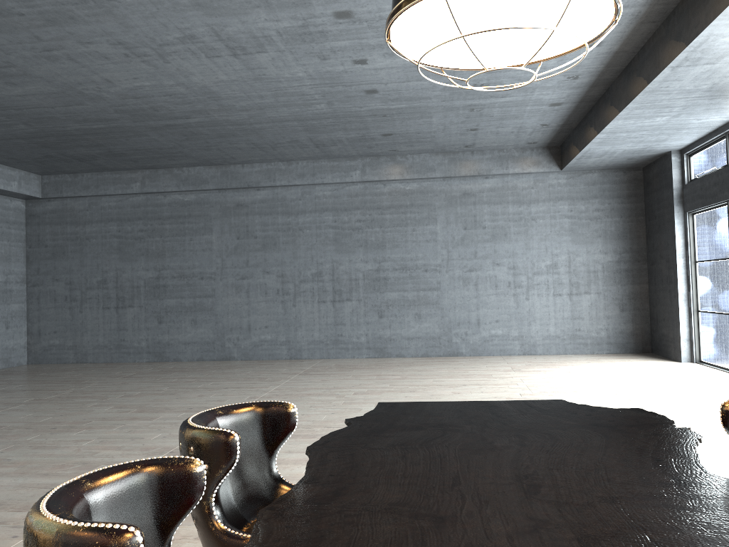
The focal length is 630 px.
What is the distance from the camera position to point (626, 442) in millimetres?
2191

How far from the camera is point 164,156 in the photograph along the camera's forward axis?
12.9 m

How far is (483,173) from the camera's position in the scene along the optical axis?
13.3 m

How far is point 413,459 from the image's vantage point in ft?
6.75

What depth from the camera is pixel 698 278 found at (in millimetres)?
11080

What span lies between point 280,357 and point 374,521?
1256 centimetres

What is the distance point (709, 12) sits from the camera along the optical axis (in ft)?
19.0

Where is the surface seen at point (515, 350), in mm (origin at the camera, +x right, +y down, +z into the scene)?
(3159, 1754, 13243)

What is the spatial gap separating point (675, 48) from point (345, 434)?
6139 mm

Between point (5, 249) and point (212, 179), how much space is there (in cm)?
485

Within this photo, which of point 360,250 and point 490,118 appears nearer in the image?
point 490,118

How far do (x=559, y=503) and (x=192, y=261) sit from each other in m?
13.3

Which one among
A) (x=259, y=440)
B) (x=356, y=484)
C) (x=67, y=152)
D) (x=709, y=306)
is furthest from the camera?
(x=67, y=152)

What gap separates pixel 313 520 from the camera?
5.06 feet

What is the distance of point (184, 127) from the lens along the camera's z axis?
1073cm

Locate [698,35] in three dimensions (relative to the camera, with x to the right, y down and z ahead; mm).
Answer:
(3206, -2223, 6055)

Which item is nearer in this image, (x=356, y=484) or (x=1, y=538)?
(x=356, y=484)

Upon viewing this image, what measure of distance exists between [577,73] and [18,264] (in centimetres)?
1252

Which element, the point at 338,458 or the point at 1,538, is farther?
the point at 1,538

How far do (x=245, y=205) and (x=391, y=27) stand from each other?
12704 millimetres

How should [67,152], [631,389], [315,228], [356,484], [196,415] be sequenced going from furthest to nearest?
[315,228] > [67,152] > [631,389] > [196,415] > [356,484]

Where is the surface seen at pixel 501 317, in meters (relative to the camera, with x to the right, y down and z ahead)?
(2.89, 1.06, 13.30)

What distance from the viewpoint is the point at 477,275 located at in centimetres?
1339
